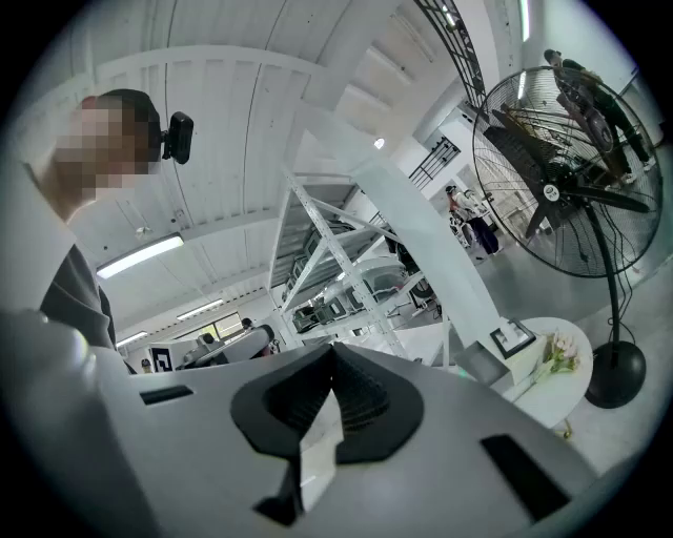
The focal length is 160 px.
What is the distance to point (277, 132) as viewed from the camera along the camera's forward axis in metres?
1.311

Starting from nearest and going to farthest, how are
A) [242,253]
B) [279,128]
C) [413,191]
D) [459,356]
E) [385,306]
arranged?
[459,356] → [385,306] → [413,191] → [279,128] → [242,253]

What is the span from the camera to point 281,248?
4.799 ft

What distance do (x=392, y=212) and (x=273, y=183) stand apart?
1.738 metres

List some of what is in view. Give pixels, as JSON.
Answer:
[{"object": "table", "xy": [557, 388]}, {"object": "container", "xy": [486, 365]}]

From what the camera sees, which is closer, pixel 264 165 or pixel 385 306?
pixel 385 306

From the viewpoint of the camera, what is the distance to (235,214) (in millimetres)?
1979

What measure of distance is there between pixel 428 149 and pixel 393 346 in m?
6.140

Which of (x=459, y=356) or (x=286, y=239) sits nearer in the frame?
(x=459, y=356)

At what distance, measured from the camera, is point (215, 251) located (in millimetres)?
2325

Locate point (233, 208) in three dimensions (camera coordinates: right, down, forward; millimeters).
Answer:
(-1423, -796, 1878)

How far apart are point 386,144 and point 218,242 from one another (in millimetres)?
5568

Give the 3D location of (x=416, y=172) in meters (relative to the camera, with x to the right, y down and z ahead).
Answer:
(2.807, -3.347, 4.841)

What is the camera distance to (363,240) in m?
1.164

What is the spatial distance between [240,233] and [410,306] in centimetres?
342.6

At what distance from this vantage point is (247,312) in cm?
438.2

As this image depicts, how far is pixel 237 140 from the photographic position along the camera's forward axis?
114.8 cm

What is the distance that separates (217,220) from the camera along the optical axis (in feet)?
6.067
